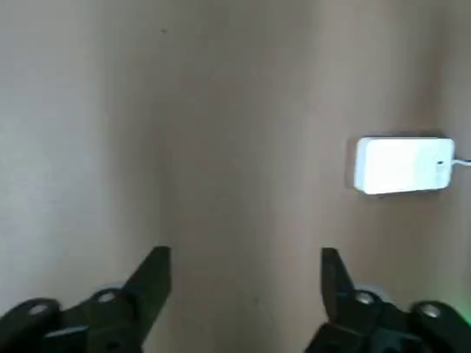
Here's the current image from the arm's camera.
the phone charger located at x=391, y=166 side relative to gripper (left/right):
right
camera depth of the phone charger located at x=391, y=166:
528 mm
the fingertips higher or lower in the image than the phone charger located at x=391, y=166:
lower
